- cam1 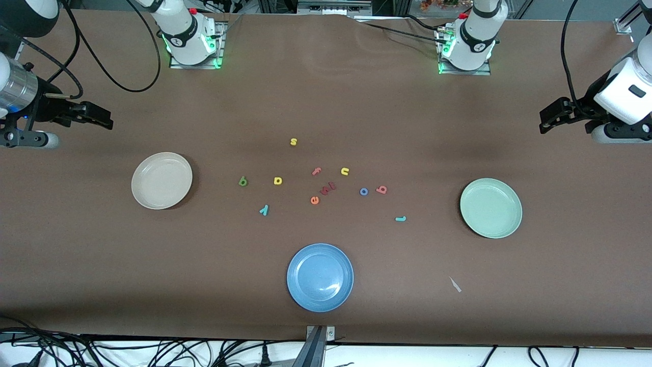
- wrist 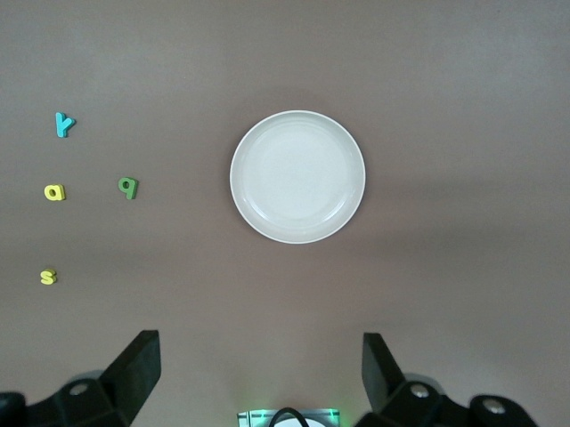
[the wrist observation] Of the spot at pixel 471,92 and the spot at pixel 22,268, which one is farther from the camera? The spot at pixel 22,268
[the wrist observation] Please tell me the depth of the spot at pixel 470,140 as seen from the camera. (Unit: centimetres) Approximately 51.3 cm
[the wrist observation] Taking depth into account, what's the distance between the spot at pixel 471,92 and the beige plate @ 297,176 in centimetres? Approximately 27.9 cm
